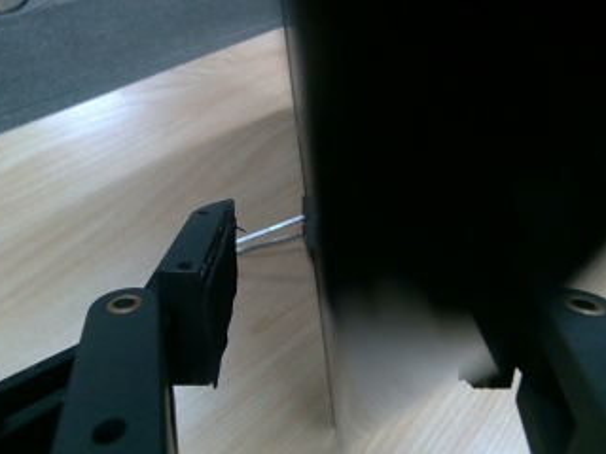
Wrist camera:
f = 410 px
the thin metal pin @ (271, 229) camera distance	33.1 cm.
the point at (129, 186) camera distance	32.0 cm.
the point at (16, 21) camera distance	126.1 cm.
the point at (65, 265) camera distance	27.7 cm.
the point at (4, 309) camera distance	25.4 cm.
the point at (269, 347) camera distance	28.4 cm.
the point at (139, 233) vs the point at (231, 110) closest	The point at (139, 233).
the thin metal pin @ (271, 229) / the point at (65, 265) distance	15.2 cm.
